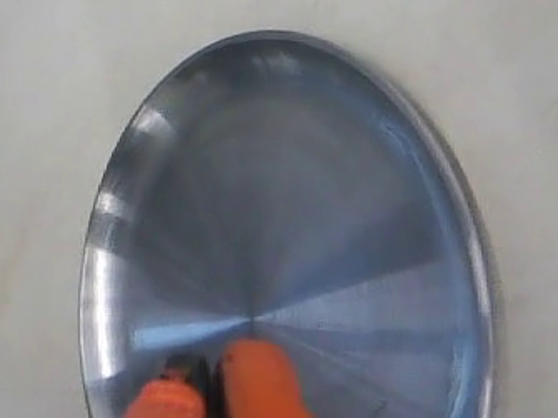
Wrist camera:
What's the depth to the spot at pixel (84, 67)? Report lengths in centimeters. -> 50.5
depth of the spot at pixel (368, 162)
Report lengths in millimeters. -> 332
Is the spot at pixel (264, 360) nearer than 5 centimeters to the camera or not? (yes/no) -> no
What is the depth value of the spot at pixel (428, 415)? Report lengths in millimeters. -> 307
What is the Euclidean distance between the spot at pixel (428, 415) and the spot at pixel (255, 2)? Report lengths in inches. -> 8.0
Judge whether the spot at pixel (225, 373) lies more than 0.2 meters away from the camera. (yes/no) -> no
